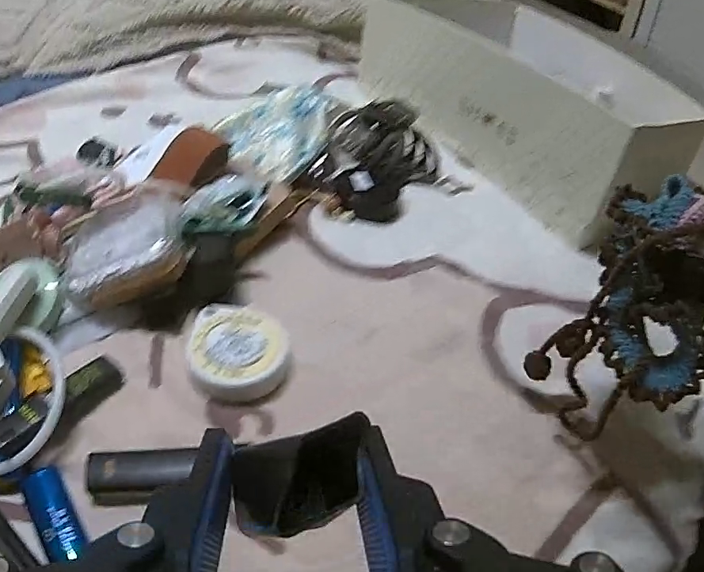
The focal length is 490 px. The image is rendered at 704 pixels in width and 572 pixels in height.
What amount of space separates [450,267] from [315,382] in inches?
4.98

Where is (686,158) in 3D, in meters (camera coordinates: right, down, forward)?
(0.359, -0.139, 0.415)

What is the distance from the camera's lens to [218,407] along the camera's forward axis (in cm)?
22.4

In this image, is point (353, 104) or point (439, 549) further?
point (353, 104)

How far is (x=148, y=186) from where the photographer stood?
11.31 inches

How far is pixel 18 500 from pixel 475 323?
265 millimetres

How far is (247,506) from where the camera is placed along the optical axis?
106 mm

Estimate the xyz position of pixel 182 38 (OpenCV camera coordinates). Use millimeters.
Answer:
(-190, -298, 498)

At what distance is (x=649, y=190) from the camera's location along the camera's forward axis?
15.05 inches

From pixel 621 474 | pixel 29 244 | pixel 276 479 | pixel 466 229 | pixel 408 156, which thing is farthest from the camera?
pixel 408 156

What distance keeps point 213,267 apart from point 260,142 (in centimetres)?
13.6

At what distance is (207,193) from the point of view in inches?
11.67

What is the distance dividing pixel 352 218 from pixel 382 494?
0.868 feet

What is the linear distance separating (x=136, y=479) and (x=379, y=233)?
223 millimetres

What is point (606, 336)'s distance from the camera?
196mm

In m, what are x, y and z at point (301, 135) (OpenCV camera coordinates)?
(-0.035, -0.111, 0.344)

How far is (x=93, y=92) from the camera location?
1.357 ft

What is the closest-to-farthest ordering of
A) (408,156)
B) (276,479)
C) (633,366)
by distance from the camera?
(276,479)
(633,366)
(408,156)

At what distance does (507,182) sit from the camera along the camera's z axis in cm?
39.7

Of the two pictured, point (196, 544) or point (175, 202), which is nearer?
point (196, 544)

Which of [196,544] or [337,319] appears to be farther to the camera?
[337,319]

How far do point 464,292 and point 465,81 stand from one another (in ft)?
0.67

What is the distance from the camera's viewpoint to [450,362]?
0.26m
